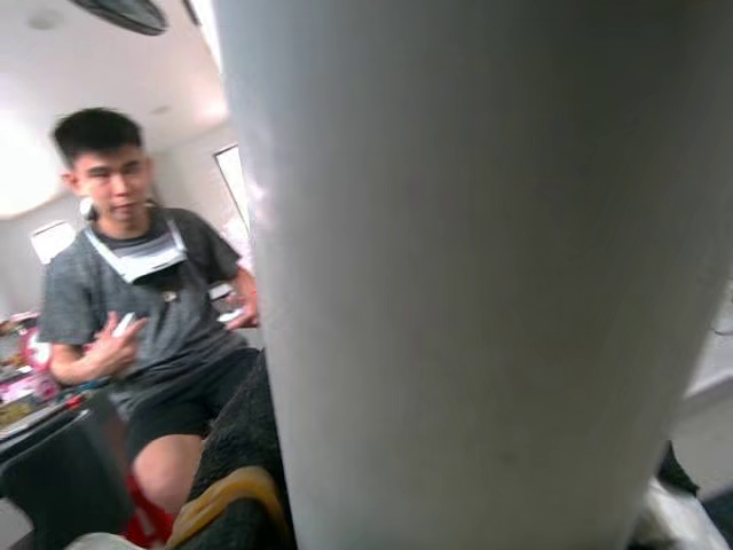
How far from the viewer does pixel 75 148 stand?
108.0cm

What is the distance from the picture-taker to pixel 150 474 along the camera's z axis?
964 mm

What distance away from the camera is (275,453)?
65 millimetres

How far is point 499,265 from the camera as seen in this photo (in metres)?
0.043

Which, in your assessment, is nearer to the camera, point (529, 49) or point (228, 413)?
point (529, 49)

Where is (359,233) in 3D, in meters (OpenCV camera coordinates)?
(-0.001, -0.004, 0.045)

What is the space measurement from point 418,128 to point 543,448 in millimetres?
39

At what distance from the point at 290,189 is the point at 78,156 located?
1268 mm

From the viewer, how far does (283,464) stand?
0.065 metres

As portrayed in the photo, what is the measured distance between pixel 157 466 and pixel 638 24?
112.9 centimetres

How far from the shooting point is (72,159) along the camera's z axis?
109.6 centimetres

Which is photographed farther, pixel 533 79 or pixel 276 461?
pixel 276 461

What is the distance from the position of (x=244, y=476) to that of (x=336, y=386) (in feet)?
0.066

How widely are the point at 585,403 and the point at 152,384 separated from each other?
4.192 ft

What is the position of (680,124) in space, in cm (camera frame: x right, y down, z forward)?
(2.6, -1.2, 3.9)

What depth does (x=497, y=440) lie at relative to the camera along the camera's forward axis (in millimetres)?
53

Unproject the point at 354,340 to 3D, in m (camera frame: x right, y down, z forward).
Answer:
(-0.001, 0.008, 0.051)

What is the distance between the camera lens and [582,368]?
48mm

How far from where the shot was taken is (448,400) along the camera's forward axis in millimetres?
51

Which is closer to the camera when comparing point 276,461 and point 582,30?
point 582,30

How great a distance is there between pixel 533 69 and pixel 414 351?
29mm
